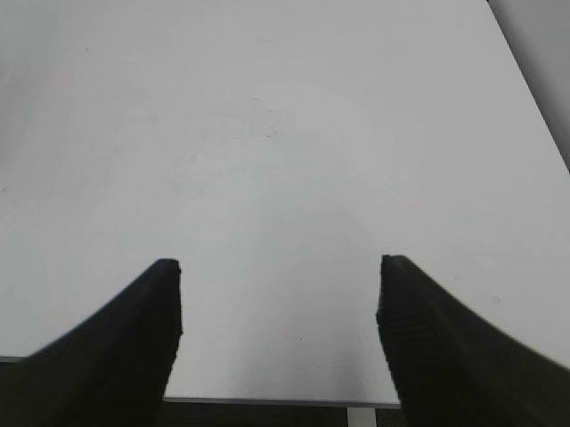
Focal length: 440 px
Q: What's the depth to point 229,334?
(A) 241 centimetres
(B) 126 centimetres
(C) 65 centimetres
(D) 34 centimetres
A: D
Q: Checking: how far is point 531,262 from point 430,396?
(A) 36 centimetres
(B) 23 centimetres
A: A
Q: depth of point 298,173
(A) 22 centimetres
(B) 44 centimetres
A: B
